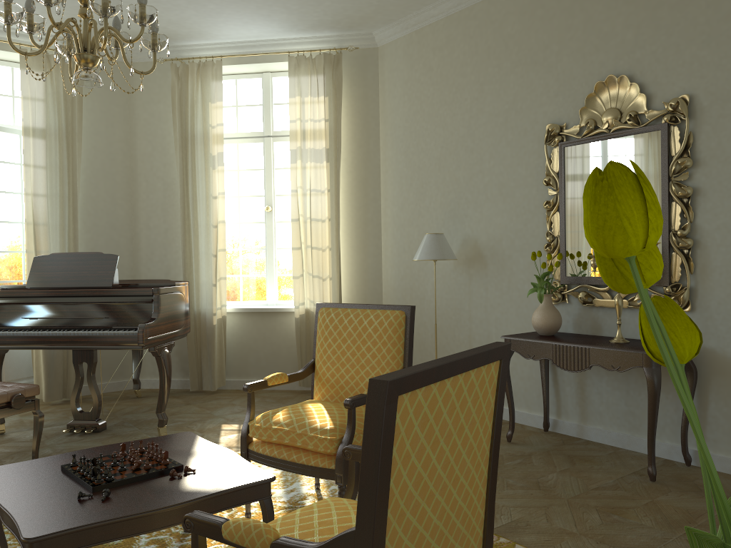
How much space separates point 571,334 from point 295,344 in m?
3.02

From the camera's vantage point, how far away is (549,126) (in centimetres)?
473

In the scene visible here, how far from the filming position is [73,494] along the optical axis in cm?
231

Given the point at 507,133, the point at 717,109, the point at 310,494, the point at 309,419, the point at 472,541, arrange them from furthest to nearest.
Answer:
the point at 507,133, the point at 717,109, the point at 310,494, the point at 309,419, the point at 472,541

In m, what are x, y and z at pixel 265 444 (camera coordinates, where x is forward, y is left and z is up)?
(3.17, 0.50, -0.86)

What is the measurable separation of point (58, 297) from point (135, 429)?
3.99ft

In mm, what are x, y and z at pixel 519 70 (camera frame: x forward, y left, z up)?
(5017, -1219, 1615)

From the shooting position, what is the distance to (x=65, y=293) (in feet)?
15.8

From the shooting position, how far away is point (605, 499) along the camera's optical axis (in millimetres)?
3467

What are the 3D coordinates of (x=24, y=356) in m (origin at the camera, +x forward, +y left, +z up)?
(6.30, 3.39, -0.82)

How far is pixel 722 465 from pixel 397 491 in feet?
10.9

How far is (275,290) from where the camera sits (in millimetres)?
6913

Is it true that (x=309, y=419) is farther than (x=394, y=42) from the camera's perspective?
No

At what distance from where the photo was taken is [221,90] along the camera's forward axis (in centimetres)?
645

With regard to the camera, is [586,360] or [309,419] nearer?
[309,419]

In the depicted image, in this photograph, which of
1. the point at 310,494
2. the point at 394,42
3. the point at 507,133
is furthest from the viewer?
the point at 394,42

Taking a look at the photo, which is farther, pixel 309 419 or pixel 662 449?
pixel 662 449

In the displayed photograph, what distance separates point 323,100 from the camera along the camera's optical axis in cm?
632

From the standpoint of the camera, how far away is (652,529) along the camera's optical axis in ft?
10.1

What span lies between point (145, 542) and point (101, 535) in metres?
1.03

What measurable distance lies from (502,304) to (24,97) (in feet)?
15.9

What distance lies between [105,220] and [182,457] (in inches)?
179

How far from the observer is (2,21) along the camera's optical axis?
2.63 metres
